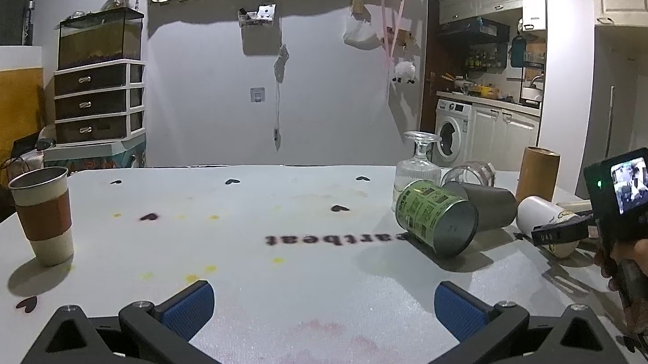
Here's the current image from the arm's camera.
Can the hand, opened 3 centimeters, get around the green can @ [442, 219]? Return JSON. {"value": false}
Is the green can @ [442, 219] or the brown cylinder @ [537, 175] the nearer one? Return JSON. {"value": "green can"}
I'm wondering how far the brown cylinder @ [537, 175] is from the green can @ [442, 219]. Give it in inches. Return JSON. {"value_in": 9.8}
